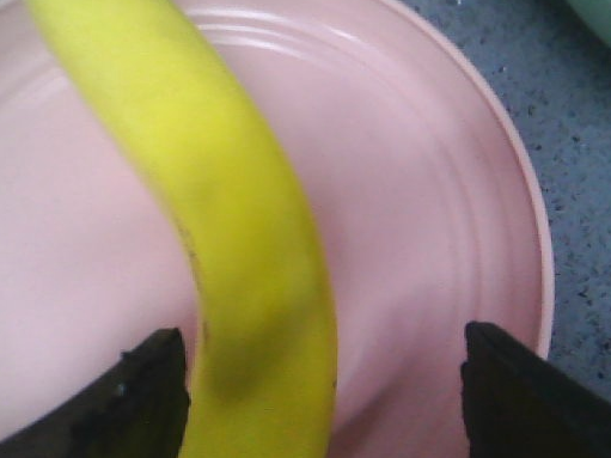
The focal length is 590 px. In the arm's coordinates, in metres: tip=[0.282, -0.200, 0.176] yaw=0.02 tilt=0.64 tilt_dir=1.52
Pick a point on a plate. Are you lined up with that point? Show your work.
Plate: at (62, 261)
Spot straight below the gripper: (308, 396)
Error right in the picture: about -0.074 m
Error up in the picture: about 0.037 m
Picture right, in the arm's axes = (cos(yaw), sin(yaw)) = (cos(0.02), sin(0.02)) = (1.000, 0.020)
Picture up, in the arm's axes = (-sin(yaw), cos(yaw)) = (-0.020, 1.000)
Move = error right * picture right + error up * picture up = -0.074 * (1.000, 0.020) + 0.037 * (-0.020, 1.000) = (-0.075, 0.036) m
New position = tip + move = (0.282, -0.200) + (-0.075, 0.036) = (0.207, -0.164) m
Length of the move = sqrt((-0.075)^2 + 0.036^2) = 0.083 m
Lined up (within 0.02 m)? 0.083 >= 0.02, so no
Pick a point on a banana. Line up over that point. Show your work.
Banana: at (176, 111)
Spot straight below the gripper: (308, 396)
Error right in the picture: about -0.038 m
Error up in the picture: about 0.071 m
Picture right, in the arm's axes = (cos(yaw), sin(yaw)) = (cos(0.02), sin(0.02)) = (1.000, 0.020)
Picture up, in the arm's axes = (-sin(yaw), cos(yaw)) = (-0.020, 1.000)
Move = error right * picture right + error up * picture up = -0.038 * (1.000, 0.020) + 0.071 * (-0.020, 1.000) = (-0.039, 0.070) m
New position = tip + move = (0.282, -0.200) + (-0.039, 0.070) = (0.243, -0.130) m
Length of the move = sqrt((-0.039)^2 + 0.070^2) = 0.080 m
Lined up already (within 0.02 m)? 0.080 >= 0.02, so no
